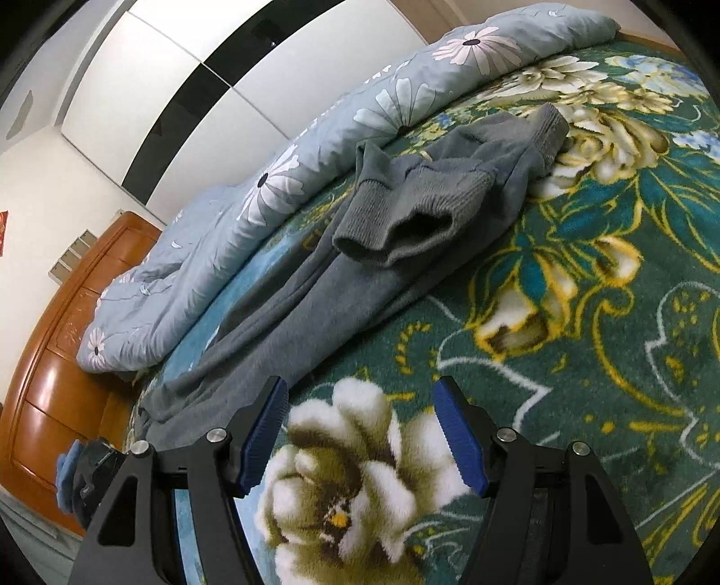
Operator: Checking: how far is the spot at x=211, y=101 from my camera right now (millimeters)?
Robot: 1101 mm.
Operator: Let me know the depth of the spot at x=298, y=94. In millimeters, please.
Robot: 1182 mm.
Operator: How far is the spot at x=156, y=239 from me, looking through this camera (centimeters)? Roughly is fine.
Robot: 132 cm.
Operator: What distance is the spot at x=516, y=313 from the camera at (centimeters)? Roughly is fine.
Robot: 12 cm.
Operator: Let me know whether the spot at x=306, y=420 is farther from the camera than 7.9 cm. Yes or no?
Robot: Yes.
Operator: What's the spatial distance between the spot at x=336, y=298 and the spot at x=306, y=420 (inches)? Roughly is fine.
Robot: 3 in.
